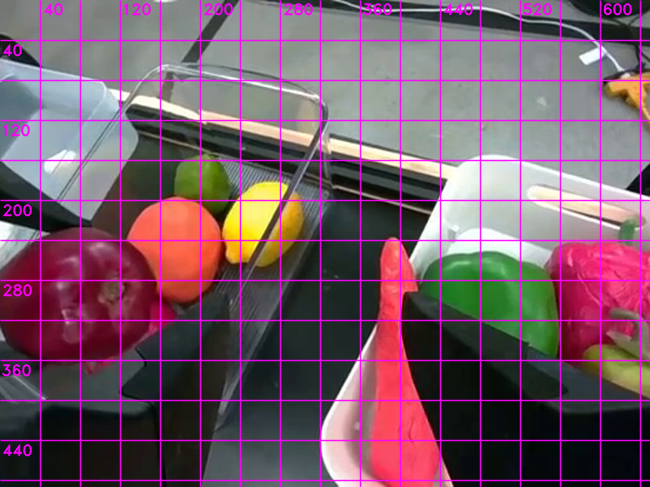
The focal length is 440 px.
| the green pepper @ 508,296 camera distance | 23.2 cm |
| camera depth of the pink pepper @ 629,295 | 22.9 cm |
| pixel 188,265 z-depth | 30.0 cm |
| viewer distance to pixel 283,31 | 165.8 cm |
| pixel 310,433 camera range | 29.5 cm |
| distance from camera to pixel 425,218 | 33.9 cm |
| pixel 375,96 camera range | 145.8 cm |
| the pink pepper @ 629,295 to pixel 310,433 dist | 20.0 cm |
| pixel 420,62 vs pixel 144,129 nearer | pixel 144,129 |
